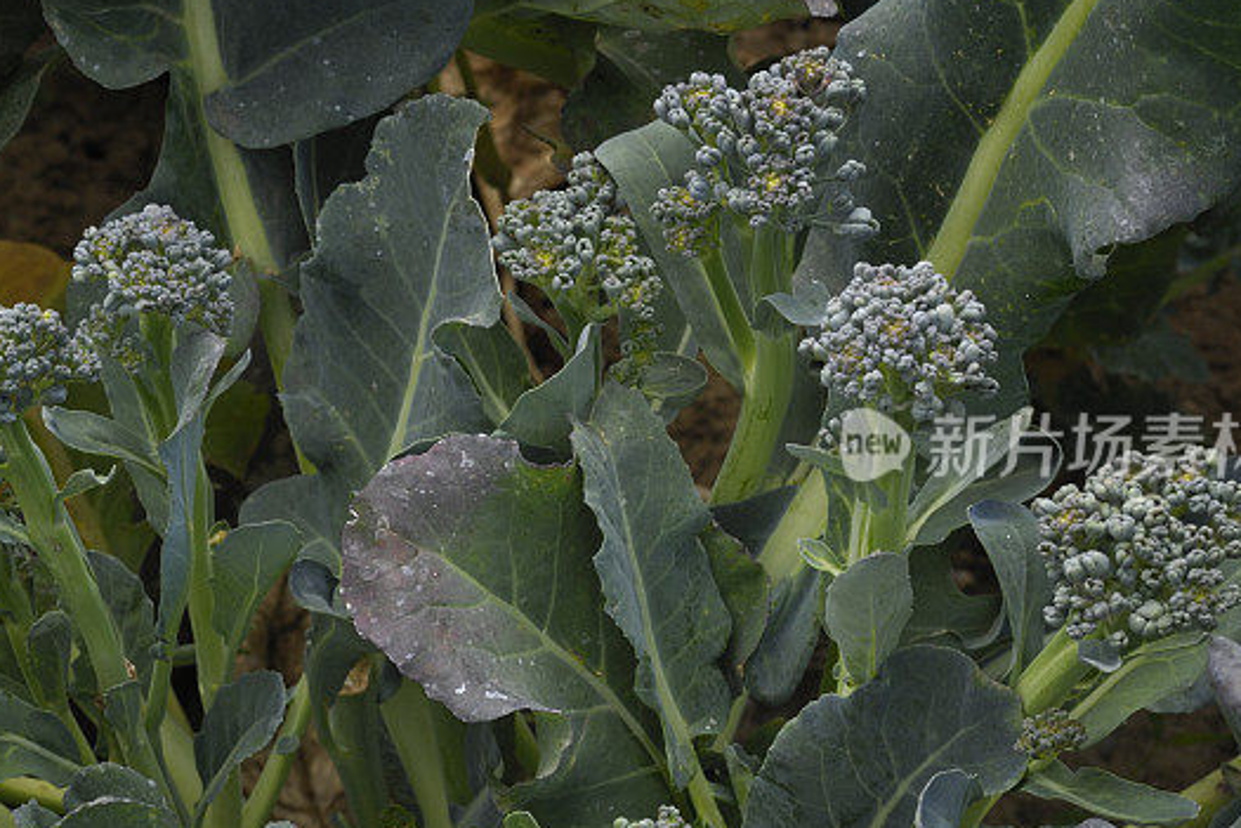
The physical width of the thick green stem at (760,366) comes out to 1.2 centimetres.
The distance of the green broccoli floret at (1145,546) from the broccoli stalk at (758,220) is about 10.6 centimetres.
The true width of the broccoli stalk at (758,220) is 4.8 centimetres.
